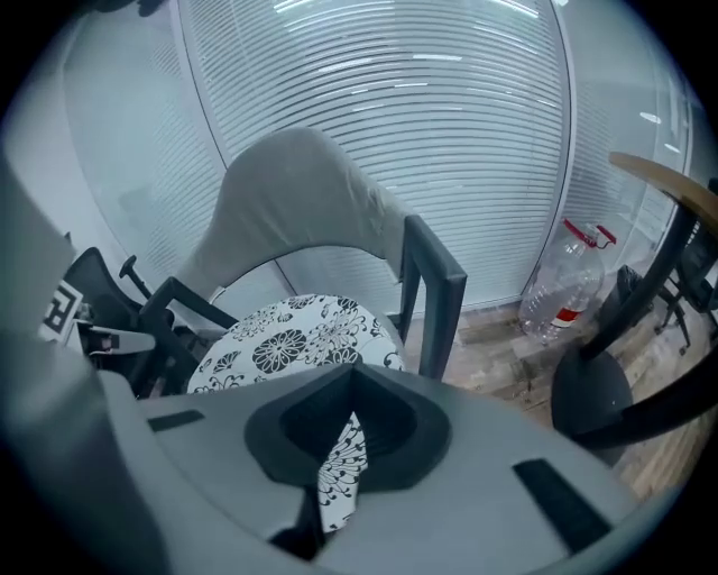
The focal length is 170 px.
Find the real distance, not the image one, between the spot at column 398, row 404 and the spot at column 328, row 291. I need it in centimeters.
Straight line: 62.6 centimeters.
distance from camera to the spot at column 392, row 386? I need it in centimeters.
7.3 centimeters from the camera.
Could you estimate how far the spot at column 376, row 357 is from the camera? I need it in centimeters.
About 21.0 centimeters from the camera.
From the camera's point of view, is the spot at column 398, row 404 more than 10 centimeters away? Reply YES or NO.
NO
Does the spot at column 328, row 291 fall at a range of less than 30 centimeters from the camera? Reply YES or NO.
NO
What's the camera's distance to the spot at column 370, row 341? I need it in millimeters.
About 228 millimeters from the camera.
